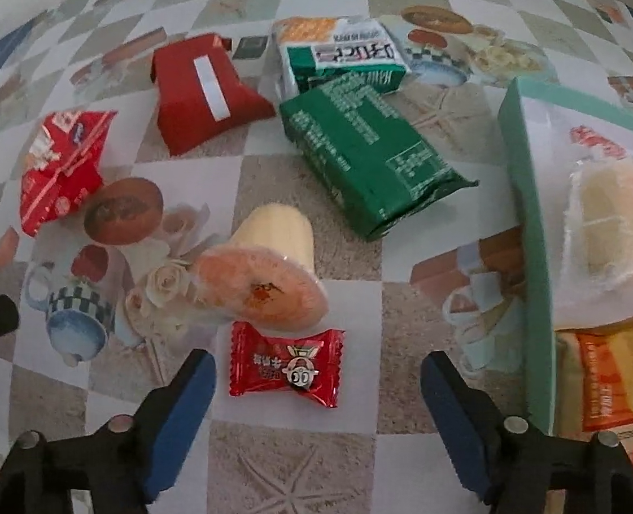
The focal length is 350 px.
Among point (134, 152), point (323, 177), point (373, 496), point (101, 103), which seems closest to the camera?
point (373, 496)

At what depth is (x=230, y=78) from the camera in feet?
0.504

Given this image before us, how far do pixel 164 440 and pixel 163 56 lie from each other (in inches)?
7.66

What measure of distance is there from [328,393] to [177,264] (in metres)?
0.087

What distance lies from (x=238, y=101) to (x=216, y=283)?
0.096 meters

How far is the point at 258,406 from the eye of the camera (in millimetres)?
127

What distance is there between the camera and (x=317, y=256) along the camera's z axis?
146mm

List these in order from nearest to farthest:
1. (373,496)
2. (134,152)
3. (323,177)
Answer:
(373,496) → (323,177) → (134,152)

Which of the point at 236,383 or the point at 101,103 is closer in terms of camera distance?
the point at 236,383

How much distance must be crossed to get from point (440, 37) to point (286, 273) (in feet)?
0.658

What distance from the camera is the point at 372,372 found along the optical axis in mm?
129

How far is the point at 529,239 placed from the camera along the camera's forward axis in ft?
0.410

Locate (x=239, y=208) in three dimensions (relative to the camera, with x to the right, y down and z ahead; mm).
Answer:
(-35, -23, 157)

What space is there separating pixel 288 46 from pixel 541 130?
0.129 m

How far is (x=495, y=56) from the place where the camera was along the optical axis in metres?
0.184

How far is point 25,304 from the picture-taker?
148 millimetres

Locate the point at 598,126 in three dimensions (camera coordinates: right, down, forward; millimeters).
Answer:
(172, -80, 148)

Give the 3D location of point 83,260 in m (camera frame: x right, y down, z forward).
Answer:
(-0.124, 0.002, 0.154)

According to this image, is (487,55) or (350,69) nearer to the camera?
(350,69)

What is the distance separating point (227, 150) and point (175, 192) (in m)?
0.034

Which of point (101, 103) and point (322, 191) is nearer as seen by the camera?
point (322, 191)

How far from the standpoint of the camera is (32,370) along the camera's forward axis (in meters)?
0.135

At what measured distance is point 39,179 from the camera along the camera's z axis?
0.125 meters
